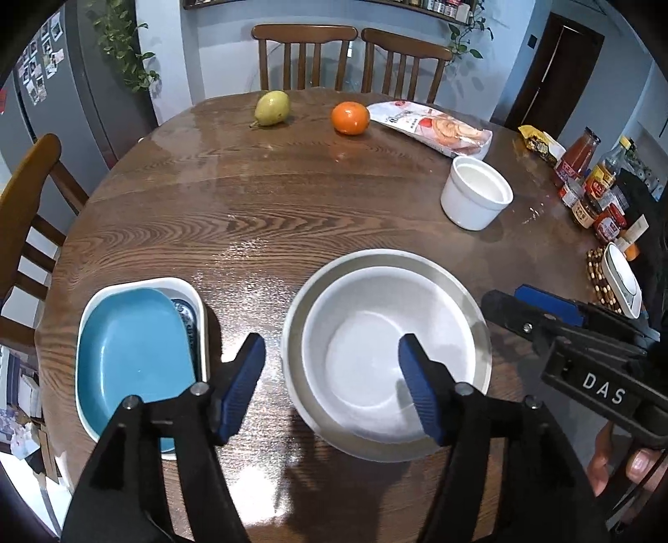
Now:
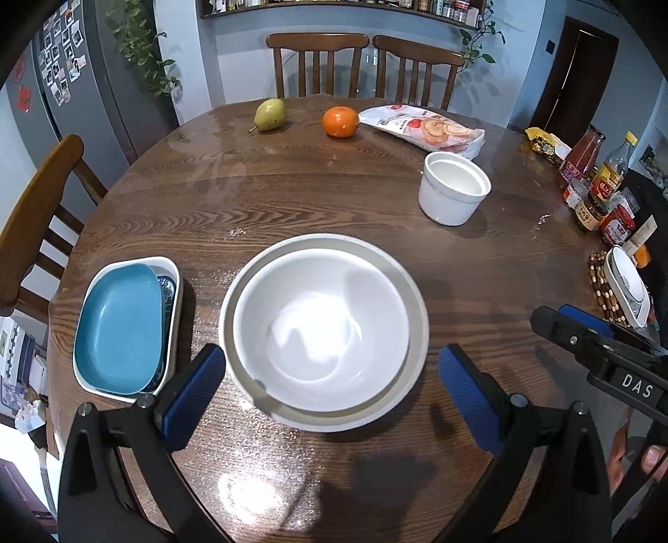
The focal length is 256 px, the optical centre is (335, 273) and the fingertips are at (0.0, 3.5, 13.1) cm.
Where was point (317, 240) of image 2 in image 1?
[373, 257]
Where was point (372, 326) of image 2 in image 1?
[429, 341]
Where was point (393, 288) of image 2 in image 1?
[453, 303]
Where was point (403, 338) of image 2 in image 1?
[470, 354]
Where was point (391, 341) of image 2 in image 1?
[453, 357]
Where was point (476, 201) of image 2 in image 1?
[500, 208]
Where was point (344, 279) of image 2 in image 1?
[403, 295]
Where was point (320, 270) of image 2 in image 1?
[380, 288]
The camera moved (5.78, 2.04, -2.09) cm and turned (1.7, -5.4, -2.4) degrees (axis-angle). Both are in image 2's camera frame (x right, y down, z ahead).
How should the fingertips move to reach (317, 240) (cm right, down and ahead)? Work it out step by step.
Match in image 1: (373, 257)
Lens distortion: small
With the camera's turn undone = (373, 257) rotated by (-1.7, 5.4, 2.4) degrees = (399, 267)
Disparity in x = 399 - 317 = 82 px
Pixels from centre = 399 - 335 = 64 px
Depth = (focal length * move right - pixels from centre * move ahead) / disparity = (256 * 5.78 - 64 * (-2.09)) / 82 = (1479.68 - (-133.76)) / 82 = 1613.44 / 82 = 19.7 cm
Right of the camera = (x - centre x) * depth / focal length = (317 - 335) * 19.7 / 256 = -1.4 cm
Down from the camera = (y - centre y) * depth / focal length = (240 - 273) * 19.7 / 256 = -2.5 cm
Offset = (right, down, depth) - fingertips = (-1.4, -2.5, 19.7) - (0.0, 3.5, 13.1) = (-1.4, -6.0, 6.6) cm
Is that point where the fingertips would close? no
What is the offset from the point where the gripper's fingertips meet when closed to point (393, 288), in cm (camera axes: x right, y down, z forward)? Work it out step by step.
Match in image 1: (453, 303)
Lens distortion: too large to triangulate
Estimated depth ~ 18.1 cm
Right of the camera = (x - centre x) * depth / focal length = (393 - 335) * 18.1 / 256 = 4.1 cm
Down from the camera = (y - centre y) * depth / focal length = (288 - 273) * 18.1 / 256 = 1.1 cm
Offset = (right, down, depth) - fingertips = (4.1, 1.1, 18.1) - (0.0, 3.5, 13.1) = (4.1, -2.4, 5.0) cm
Is that point where the fingertips would close? no
